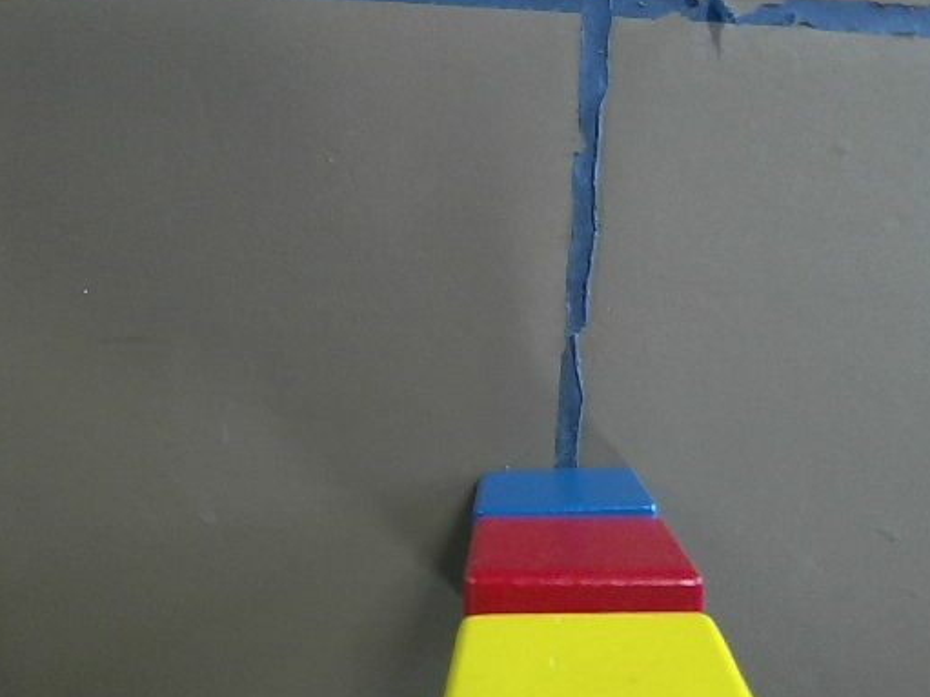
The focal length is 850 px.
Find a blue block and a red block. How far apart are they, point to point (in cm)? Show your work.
Blue block: at (605, 488), depth ~ 24.7 cm
Red block: at (548, 561), depth ~ 19.0 cm
Offset across the image ~ 1.9 cm
Depth offset = 24.7 - 19.0 = 5.7 cm
Total distance = sqrt(offset across the image**2 + depth offset**2) = sqrt(1.9**2 + 5.7**2) = 6.0 cm
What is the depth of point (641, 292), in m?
0.27
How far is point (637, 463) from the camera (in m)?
0.28
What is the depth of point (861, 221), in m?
0.27
